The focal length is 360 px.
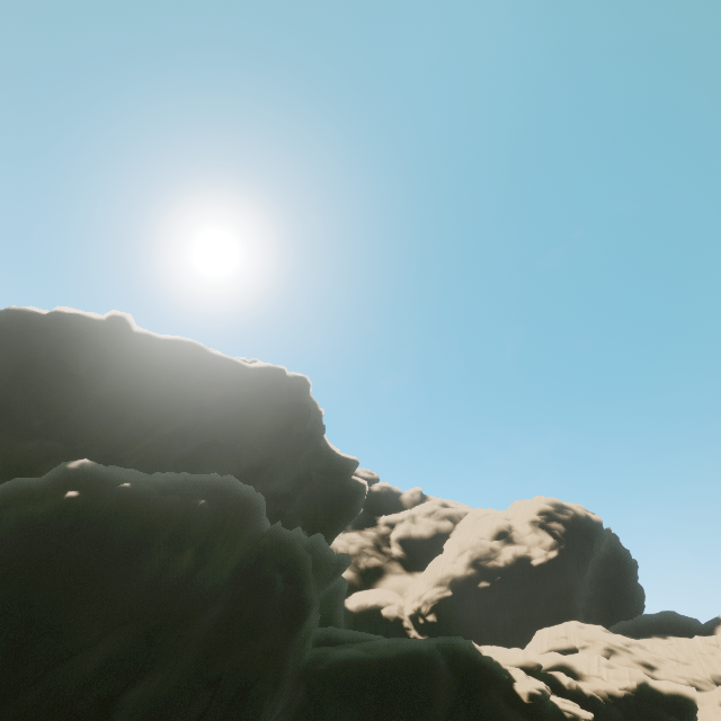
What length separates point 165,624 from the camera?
13602 mm

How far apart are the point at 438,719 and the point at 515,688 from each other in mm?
4599

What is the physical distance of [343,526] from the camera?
51469mm

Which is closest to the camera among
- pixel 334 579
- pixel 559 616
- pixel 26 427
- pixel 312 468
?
pixel 334 579

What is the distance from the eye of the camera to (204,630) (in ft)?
41.3

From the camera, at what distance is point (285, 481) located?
4031 cm

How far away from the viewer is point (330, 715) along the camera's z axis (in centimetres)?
1470

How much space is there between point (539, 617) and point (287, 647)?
66.7 metres

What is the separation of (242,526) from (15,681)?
7.67m

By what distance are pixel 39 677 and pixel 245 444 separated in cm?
2509

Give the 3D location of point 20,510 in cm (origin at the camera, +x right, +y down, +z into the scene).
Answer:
(-1109, 491, 1177)

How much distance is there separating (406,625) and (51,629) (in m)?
67.9

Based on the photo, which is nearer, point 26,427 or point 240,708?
point 240,708

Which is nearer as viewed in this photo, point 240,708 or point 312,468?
point 240,708

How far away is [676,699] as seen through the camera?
2323 centimetres

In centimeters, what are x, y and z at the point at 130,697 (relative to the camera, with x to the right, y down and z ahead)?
(-736, 1079, 1152)

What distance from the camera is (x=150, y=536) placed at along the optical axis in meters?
12.6

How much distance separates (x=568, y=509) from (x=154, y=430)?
82149mm

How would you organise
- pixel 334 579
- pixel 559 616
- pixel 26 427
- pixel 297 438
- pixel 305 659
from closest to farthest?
pixel 305 659 → pixel 334 579 → pixel 26 427 → pixel 297 438 → pixel 559 616

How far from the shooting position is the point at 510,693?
17.8m

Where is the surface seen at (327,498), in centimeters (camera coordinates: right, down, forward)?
(-447, 1854, 4844)

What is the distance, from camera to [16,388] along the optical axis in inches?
1132

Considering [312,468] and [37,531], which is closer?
[37,531]
